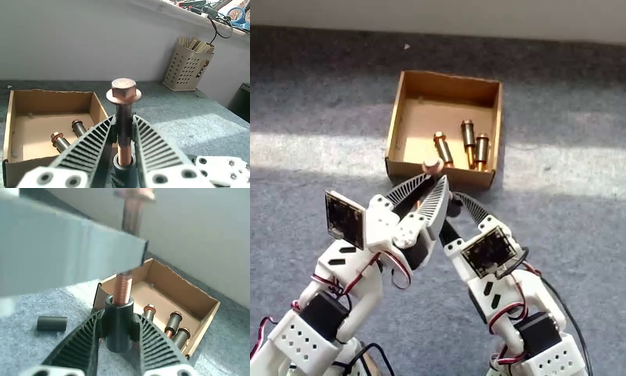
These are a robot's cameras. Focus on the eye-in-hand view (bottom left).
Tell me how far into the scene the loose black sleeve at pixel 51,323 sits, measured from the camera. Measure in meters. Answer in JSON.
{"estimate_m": 0.224}
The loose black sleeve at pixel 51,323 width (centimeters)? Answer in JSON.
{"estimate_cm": 1.8}
